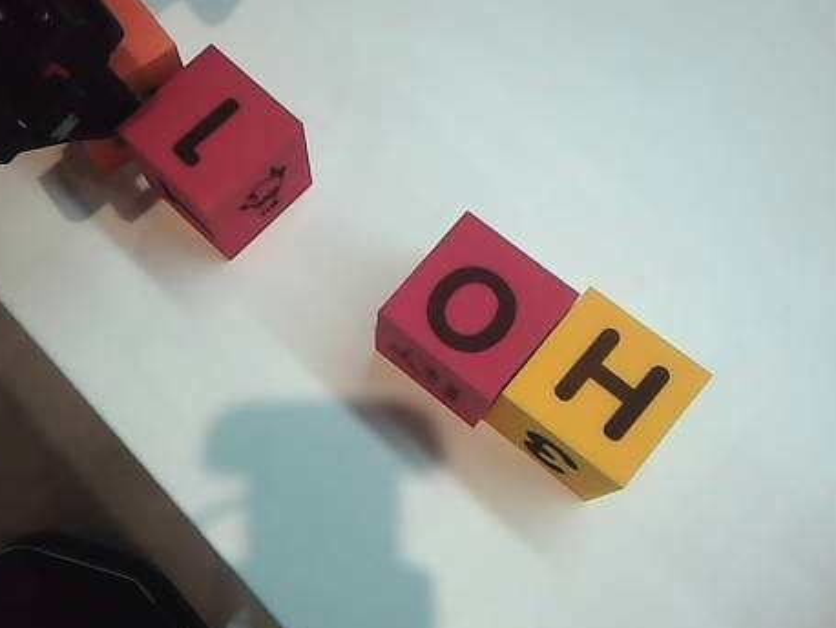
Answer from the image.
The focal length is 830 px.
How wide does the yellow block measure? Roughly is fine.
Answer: 48 millimeters.
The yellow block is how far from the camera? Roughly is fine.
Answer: 277 millimeters.
